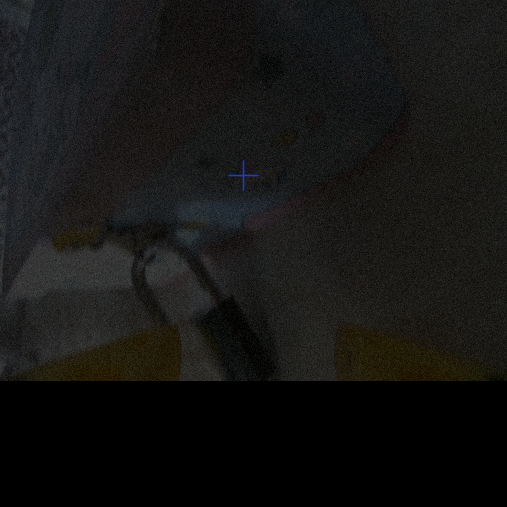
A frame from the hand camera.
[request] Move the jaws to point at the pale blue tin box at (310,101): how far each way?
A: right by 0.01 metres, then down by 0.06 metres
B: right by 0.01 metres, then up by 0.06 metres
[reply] B
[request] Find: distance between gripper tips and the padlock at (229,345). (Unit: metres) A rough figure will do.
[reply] 0.03 metres
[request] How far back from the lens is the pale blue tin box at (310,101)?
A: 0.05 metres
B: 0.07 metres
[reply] B
